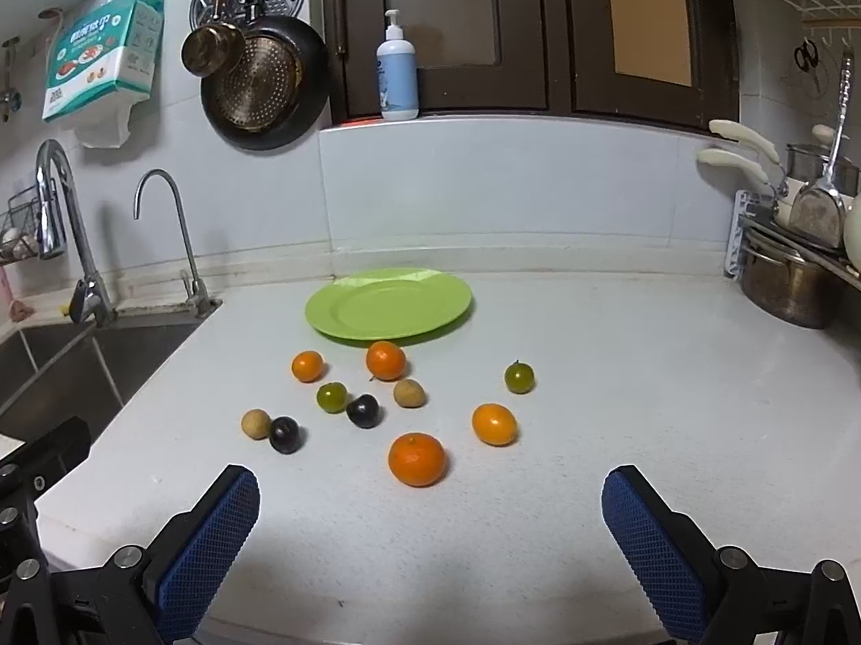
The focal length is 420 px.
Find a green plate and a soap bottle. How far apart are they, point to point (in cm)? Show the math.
Green plate: at (381, 304), depth ≈ 56.8 cm
Soap bottle: at (396, 57), depth ≈ 51.4 cm
Offset across the image ≈ 37.2 cm
Depth offset = 56.8 − 51.4 = 5.4 cm
Total distance = √(offset across the image² + depth offset²) = √(37.2² + 5.4²) = 37.6 cm
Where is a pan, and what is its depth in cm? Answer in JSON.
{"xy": [261, 102], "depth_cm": 51.0}
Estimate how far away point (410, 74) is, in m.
0.536
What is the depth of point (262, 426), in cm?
33.8
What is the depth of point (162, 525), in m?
0.253
